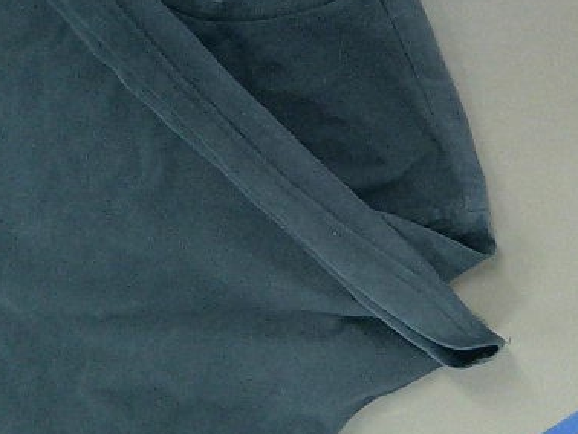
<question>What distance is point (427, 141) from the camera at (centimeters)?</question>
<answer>34.5 cm from the camera.</answer>
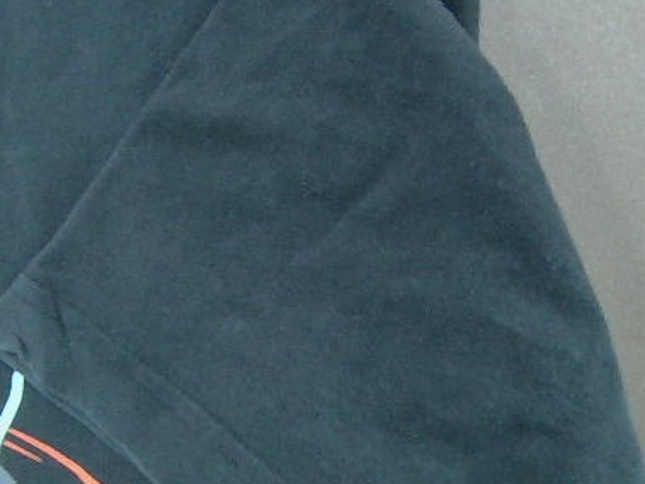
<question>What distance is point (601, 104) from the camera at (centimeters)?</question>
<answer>20.3 cm from the camera.</answer>
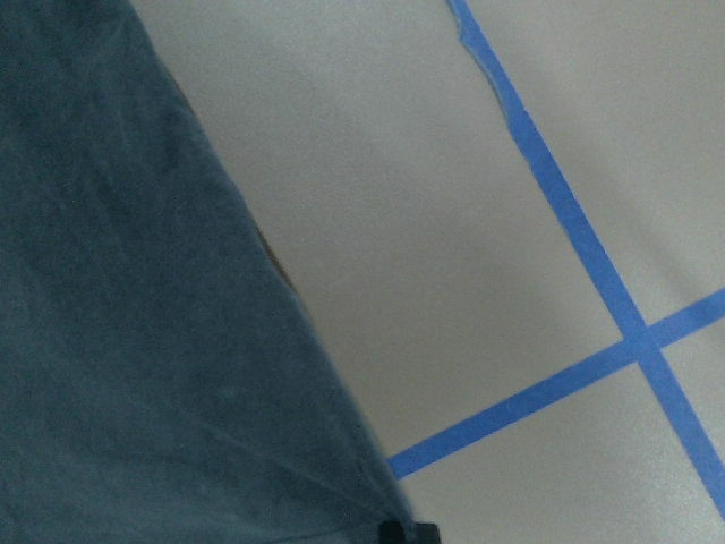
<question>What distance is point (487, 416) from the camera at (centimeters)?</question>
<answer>21.5 cm from the camera.</answer>
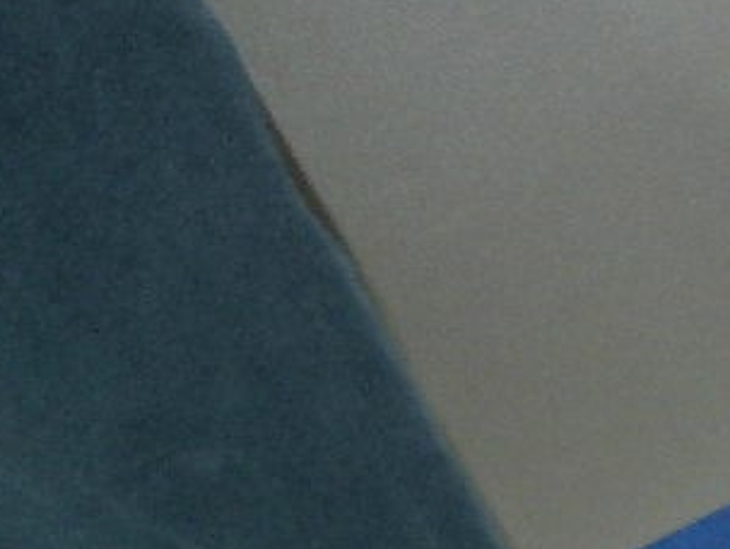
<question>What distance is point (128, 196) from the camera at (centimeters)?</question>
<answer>22.5 cm from the camera.</answer>
